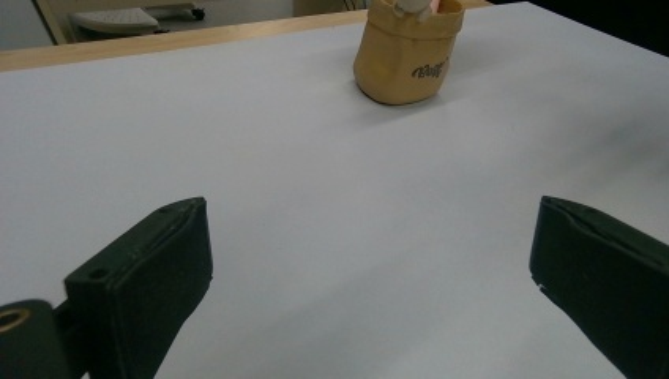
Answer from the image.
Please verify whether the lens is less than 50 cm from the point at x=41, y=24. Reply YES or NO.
NO
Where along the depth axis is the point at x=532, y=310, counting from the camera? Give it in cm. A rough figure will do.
approximately 18 cm
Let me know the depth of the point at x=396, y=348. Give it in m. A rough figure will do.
approximately 0.16 m
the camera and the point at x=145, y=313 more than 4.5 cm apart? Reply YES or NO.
YES
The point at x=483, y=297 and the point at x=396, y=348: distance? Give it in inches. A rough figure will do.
approximately 2 in
